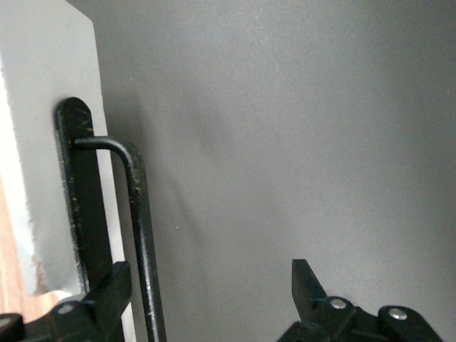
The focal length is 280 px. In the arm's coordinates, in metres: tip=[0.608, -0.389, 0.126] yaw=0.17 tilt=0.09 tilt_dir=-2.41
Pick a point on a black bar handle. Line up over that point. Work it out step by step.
Black bar handle: at (140, 235)
Where the gripper would land: (230, 214)
Offset right in the picture ~ -0.034 m
Offset up in the picture ~ 0.035 m, ignoring height (the point only appears below the landing spot because of the viewpoint)
Picture right, in the arm's axes = (cos(yaw), sin(yaw)) = (cos(0.17), sin(0.17)) = (0.986, 0.169)
Picture up, in the arm's axes = (-sin(yaw), cos(yaw)) = (-0.169, 0.986)
Move = offset right * picture right + offset up * picture up = -0.034 * (0.986, 0.169) + 0.035 * (-0.169, 0.986) = (-0.039, 0.029) m
Goal = tip + move = (0.608, -0.389) + (-0.039, 0.029) = (0.569, -0.360) m
Distance to move = sqrt((-0.039)**2 + 0.029**2) = 0.049 m
Lined up before the move (within 0.02 m)? 0.049 >= 0.02, so no
